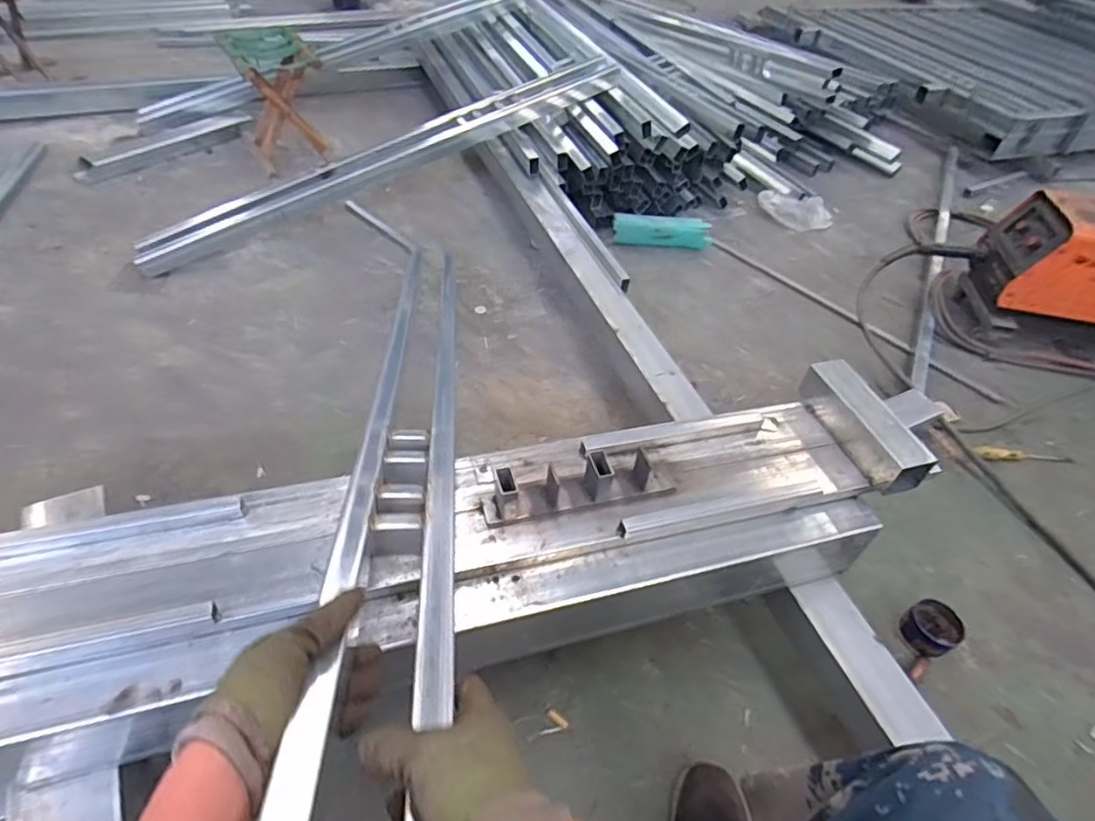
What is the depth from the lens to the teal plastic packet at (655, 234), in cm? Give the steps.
Edge pixels: (612, 228), (710, 235)
Real span parallel to the image plane ≈ 27.6 cm
Apparent span = √((710 − 612)² + (235 − 228)²) = 98 px
Focal length ≈ 610 px
Depth = focal length × real span / apparent span = 610 × 27.6 / 98 = 171.8 cm
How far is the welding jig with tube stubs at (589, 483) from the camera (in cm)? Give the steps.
Edge pixels: (483, 514), (671, 478)
Real span parallel to the image plane ≈ 23.9 cm
Apparent span = √((671 − 483)² + (514 − 478)²) = 191 px
Depth = focal length × real span / apparent span = 610 × 23.9 / 191 = 76.3 cm
